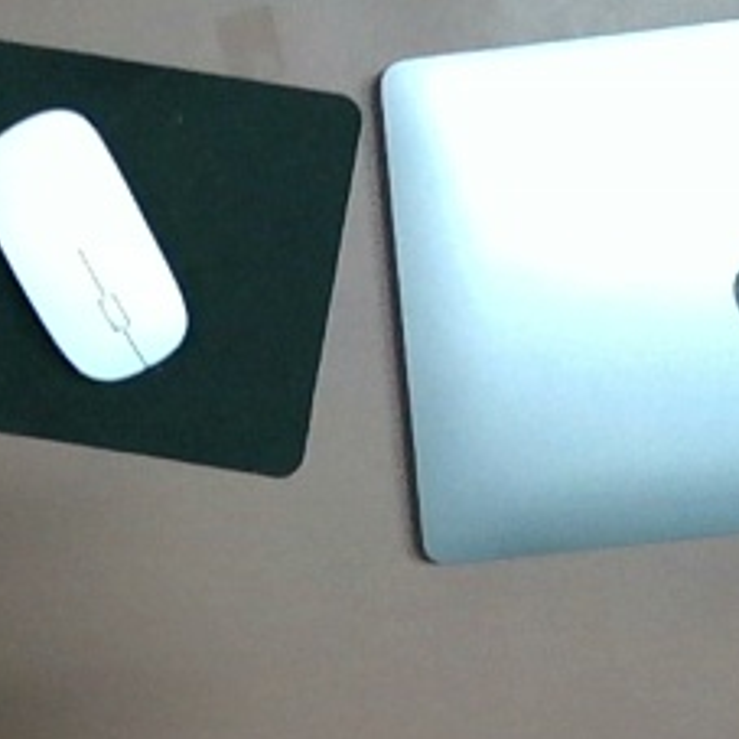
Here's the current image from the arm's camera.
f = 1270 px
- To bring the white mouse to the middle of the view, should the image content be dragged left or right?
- right
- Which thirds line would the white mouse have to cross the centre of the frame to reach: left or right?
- right
